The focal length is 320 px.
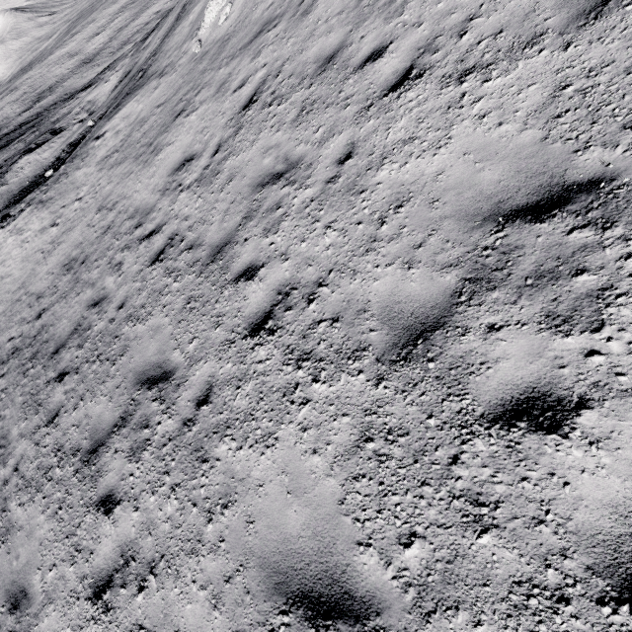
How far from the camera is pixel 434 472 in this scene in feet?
8.83

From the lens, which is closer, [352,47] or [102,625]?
[102,625]

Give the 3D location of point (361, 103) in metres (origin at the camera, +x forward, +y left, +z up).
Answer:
(5.01, -0.73, 3.37)

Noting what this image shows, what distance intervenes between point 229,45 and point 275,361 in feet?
35.0

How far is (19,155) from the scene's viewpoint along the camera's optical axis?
28.9 metres

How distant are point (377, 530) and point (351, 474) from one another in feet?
1.63

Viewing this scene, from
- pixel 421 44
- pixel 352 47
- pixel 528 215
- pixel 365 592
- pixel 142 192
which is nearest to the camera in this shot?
pixel 365 592

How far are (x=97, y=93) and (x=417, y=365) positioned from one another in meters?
39.4

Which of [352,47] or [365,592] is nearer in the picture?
[365,592]

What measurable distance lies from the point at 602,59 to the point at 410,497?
4.66m

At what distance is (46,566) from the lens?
508 centimetres

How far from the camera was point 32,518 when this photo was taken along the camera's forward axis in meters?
5.84

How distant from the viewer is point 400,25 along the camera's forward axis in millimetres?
5145

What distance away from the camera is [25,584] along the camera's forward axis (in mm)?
5211

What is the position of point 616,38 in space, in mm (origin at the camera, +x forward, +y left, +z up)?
(3186, -3031, 2802)

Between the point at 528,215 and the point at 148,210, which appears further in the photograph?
the point at 148,210

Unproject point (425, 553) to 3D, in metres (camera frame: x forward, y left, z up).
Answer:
(2.53, -0.87, -1.90)

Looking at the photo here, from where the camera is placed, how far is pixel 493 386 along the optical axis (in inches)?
106

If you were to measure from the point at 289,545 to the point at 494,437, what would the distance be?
2.21m

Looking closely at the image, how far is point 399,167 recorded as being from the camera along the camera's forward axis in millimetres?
4133

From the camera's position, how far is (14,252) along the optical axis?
14898 mm

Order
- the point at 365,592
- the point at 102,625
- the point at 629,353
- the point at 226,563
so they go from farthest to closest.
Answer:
the point at 102,625 > the point at 226,563 > the point at 365,592 > the point at 629,353

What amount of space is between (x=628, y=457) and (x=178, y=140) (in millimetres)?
11005
